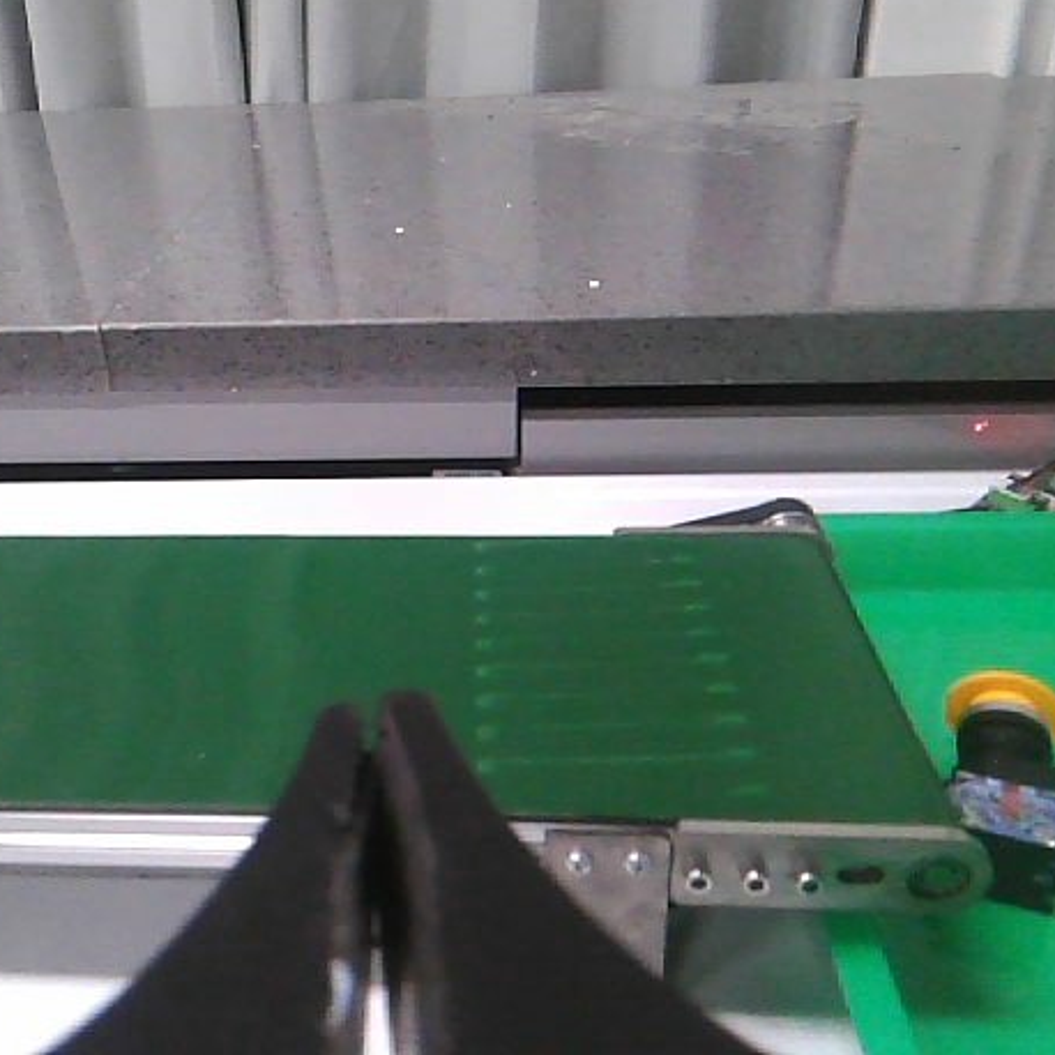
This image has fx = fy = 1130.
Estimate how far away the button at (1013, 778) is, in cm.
38.3
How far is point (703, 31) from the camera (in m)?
1.109
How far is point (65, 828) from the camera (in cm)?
32.7
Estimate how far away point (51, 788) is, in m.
0.331
